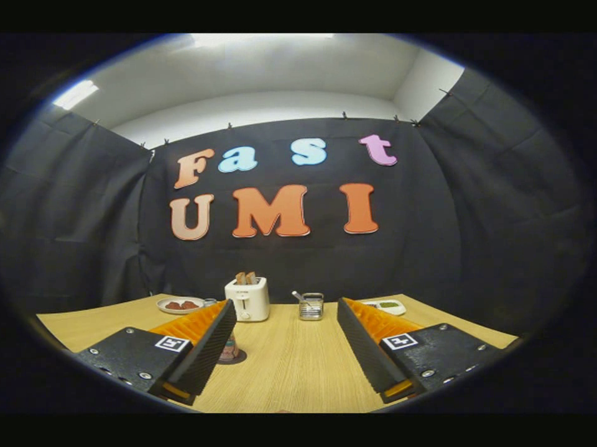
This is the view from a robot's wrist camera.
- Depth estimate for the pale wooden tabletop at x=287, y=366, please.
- It's roughly 32.3 cm from the lens.
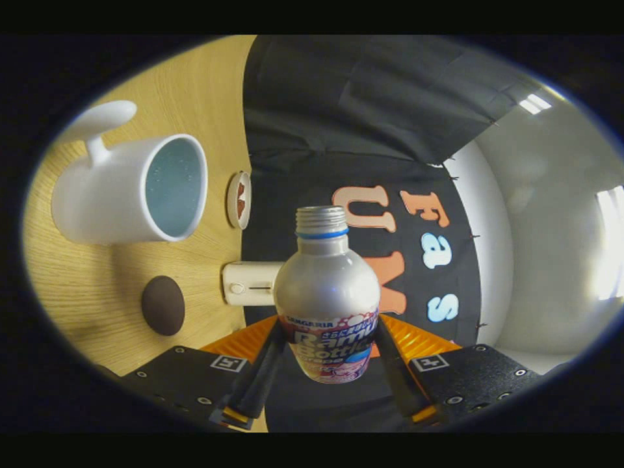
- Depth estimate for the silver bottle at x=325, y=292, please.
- It's roughly 10.1 cm from the lens.
